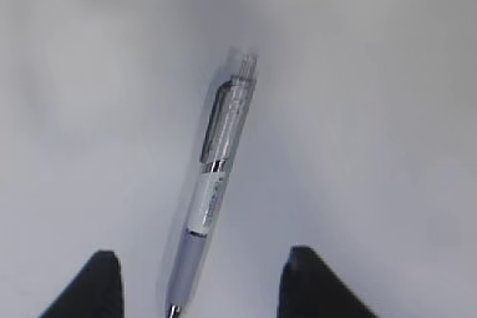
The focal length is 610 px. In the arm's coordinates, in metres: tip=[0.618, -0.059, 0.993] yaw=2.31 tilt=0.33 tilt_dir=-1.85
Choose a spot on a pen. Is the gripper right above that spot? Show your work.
Pen: pixel (233, 96)
Spot straight below the gripper: (257, 132)
Error right in the picture ≈ -0.012 m
Error up in the picture ≈ 0.018 m
Picture right, in the arm's axes = (cos(yaw), sin(yaw)) = (cos(2.31), sin(2.31)) = (-0.674, 0.739)
Picture up, in the arm's axes = (-sin(yaw), cos(yaw)) = (-0.739, -0.674)
Move = error right × picture right + error up × picture up = -0.012 × (-0.674, 0.739) + 0.018 × (-0.739, -0.674) = (-0.005, -0.021) m
Goal = tip + move = (0.618, -0.059) + (-0.005, -0.021) = (0.613, -0.080) m
Length of the move = √((-0.005)² + (-0.021)²) = 0.022 m
Lined up (within 0.02 m)? 0.022 ≥ 0.02, so no
